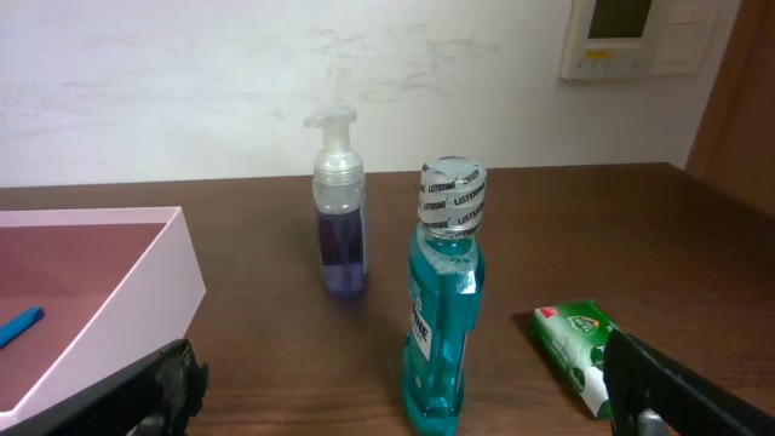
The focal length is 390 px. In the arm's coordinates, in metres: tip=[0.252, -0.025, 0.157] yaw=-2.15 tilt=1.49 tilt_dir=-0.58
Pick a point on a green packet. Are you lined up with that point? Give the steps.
Green packet: at (574, 326)
Spot straight below the gripper: below the picture
Gap right in the picture ≈ 0.141 m
Gap up in the picture ≈ 0.151 m
Picture right, in the arm's axes = (cos(yaw), sin(yaw)) = (cos(-2.15), sin(-2.15)) = (-0.547, -0.837)
Picture up, in the arm's axes = (-sin(yaw), cos(yaw)) = (0.837, -0.547)
Move = gap right × picture right + gap up × picture up = 0.141 × (-0.547, -0.837) + 0.151 × (0.837, -0.547) = (0.049, -0.201) m
Target = tip + move = (0.252, -0.025) + (0.049, -0.201) = (0.301, -0.226) m
Length of the move = √(0.049² + (-0.201)²) = 0.207 m
Lined up (within 0.02 m)? 0.207 ≥ 0.02, so no
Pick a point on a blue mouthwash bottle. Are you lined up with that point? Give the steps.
Blue mouthwash bottle: at (445, 253)
Spot straight below the gripper: below the picture
Gap right in the picture ≈ 0.029 m
Gap up in the picture ≈ 0.092 m
Picture right, in the arm's axes = (cos(yaw), sin(yaw)) = (cos(-2.15), sin(-2.15)) = (-0.547, -0.837)
Picture up, in the arm's axes = (-sin(yaw), cos(yaw)) = (0.837, -0.547)
Move = gap right × picture right + gap up × picture up = 0.029 × (-0.547, -0.837) + 0.092 × (0.837, -0.547) = (0.061, -0.075) m
Target = tip + move = (0.252, -0.025) + (0.061, -0.075) = (0.313, -0.100) m
Length of the move = √(0.061² + (-0.075)²) = 0.097 m
Lined up (within 0.02 m)? 0.097 ≥ 0.02, so no
